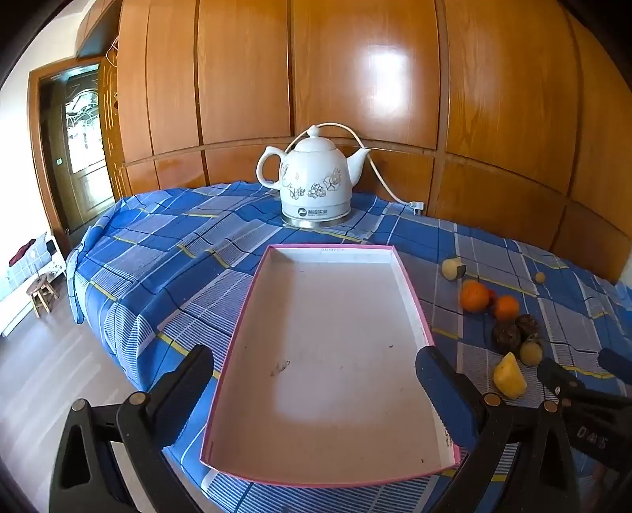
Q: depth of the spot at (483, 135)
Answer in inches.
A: 15.0 in
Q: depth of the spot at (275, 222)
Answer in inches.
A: 19.6 in
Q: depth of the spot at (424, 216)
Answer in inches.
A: 20.7 in
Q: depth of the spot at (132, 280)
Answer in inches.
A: 13.5 in
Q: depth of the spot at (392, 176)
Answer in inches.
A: 21.6 in
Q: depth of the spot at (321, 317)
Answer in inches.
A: 10.9 in
